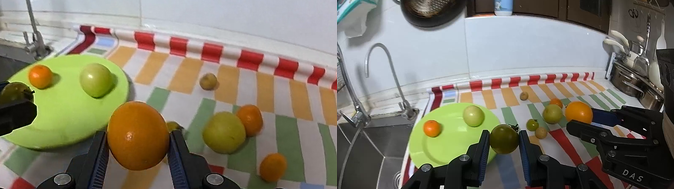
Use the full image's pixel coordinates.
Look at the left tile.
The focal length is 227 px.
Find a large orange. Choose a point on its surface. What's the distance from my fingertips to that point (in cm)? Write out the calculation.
Where the fingertips would meet: at (139, 137), depth ≈ 12.9 cm
Large orange: at (138, 141), depth ≈ 10.3 cm
Ahead = object depth - fingertip depth = 10.3 - 12.9 = -2.6 cm
Right of the fingertips ≈ -0.1 cm
Down from the fingertips ≈ -0.6 cm
Straight-line distance = √(ahead² + right² + down²) = √((-2.6)² + (-0.1)² + (-0.6)²) = 2.7 cm
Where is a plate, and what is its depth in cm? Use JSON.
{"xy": [61, 124], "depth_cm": 29.2}
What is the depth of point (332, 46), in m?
0.31
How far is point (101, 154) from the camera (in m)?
0.10
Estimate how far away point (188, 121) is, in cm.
29.7
